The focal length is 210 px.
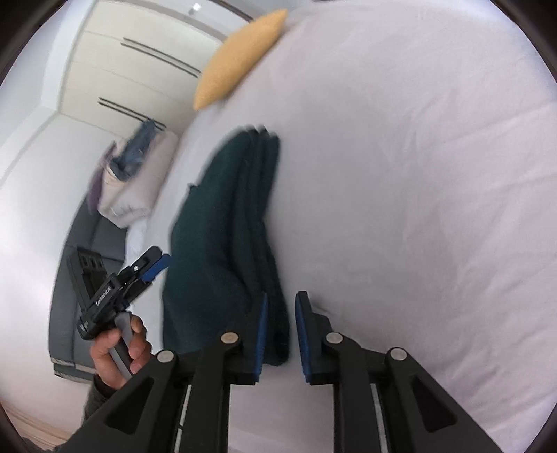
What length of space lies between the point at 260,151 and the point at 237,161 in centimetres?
2.8

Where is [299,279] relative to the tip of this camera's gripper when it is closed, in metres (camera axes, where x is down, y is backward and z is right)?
(-0.008, -0.024, 0.014)

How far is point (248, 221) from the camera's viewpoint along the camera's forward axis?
18.2cm

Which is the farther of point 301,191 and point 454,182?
point 301,191

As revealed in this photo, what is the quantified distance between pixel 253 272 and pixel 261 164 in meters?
0.11

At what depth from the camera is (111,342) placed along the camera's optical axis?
164mm

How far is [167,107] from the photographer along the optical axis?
65.47 inches

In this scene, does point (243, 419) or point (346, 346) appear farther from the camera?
point (243, 419)

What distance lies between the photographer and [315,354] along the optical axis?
2.77 inches

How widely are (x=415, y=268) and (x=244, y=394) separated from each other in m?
0.17

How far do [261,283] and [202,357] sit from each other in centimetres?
9.3

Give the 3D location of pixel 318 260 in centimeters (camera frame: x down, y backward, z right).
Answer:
(1.4, -14.6, 2.7)

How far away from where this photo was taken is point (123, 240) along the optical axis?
1.37 m

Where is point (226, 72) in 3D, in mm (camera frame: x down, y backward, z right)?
(-496, -474, -155)

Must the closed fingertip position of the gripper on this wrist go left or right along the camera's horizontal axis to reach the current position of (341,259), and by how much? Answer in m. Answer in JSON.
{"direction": "right", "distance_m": 0.039}

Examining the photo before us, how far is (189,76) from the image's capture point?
4.678 feet

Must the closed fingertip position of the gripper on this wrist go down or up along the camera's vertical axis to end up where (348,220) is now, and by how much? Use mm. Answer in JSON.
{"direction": "up", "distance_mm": 50}

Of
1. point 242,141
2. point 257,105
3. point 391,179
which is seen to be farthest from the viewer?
point 257,105

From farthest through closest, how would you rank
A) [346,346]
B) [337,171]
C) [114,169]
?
[114,169]
[337,171]
[346,346]

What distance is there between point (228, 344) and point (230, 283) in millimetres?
83

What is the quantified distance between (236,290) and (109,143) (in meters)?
2.71

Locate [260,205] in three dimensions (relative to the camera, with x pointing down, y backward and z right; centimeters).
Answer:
(-3.2, -19.6, -1.7)

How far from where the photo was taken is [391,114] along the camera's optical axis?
126mm

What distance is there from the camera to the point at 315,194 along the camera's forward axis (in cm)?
16.7

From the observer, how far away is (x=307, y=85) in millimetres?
232

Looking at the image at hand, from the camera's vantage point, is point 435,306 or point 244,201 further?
point 244,201

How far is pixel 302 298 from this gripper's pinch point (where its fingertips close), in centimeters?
2.3
